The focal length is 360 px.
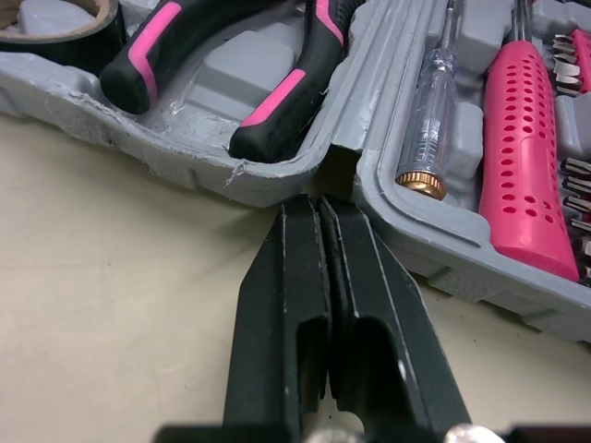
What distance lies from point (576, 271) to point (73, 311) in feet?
0.40

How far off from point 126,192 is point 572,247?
0.13 meters

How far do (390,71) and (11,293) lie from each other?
115 millimetres

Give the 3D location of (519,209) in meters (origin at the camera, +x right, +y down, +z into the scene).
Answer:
(0.058, -0.003, 0.092)

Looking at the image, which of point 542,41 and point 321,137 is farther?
point 542,41

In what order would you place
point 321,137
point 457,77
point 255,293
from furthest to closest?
point 457,77, point 321,137, point 255,293

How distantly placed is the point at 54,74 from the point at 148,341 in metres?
0.07

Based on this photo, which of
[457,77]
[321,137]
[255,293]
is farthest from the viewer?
[457,77]

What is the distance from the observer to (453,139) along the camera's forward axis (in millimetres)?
110

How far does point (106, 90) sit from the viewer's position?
0.293 feet

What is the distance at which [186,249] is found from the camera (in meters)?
0.10

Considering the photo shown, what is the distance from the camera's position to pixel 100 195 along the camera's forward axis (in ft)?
0.32

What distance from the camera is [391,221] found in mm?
78

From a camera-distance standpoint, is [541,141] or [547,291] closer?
[547,291]

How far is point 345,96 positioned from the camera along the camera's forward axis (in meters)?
0.10

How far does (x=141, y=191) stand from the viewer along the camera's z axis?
100 millimetres

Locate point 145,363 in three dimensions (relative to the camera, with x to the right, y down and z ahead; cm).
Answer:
(-3.4, 3.3, 8.2)

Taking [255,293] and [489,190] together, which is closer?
[255,293]

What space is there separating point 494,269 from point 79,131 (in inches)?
4.18

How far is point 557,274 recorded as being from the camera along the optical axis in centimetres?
8.9

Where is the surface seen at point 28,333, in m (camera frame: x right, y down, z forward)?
(-0.060, 0.025, 0.080)

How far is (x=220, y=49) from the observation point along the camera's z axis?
11.4 cm
